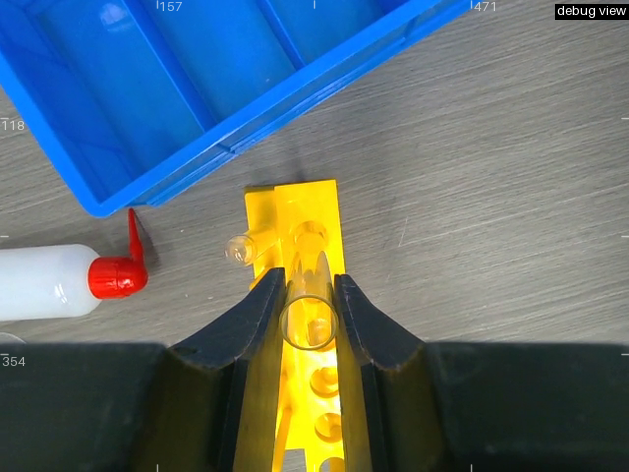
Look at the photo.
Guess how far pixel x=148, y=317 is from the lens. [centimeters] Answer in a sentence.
The estimated depth of pixel x=148, y=317 from the camera is 34.4 centimeters.
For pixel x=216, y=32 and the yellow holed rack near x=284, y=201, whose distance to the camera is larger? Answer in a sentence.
Given pixel x=216, y=32 and the yellow holed rack near x=284, y=201, the farther one from the lens is pixel x=216, y=32.
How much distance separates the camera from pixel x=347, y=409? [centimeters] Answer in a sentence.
The distance from the camera to pixel x=347, y=409 is 9.5 centimeters.
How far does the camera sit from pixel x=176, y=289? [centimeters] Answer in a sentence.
Pixel x=176, y=289 sits 34.1 centimeters from the camera.
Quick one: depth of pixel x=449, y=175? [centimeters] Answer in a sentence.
The range from the camera to pixel x=449, y=175 is 32.4 centimeters.
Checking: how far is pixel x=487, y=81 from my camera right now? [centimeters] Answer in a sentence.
Pixel x=487, y=81 lies at roughly 31.5 centimeters from the camera.
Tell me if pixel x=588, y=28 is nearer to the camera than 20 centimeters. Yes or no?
no
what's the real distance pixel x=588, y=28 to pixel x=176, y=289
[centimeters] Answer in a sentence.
The distance of pixel x=588, y=28 from pixel x=176, y=289 is about 40.8 centimeters.
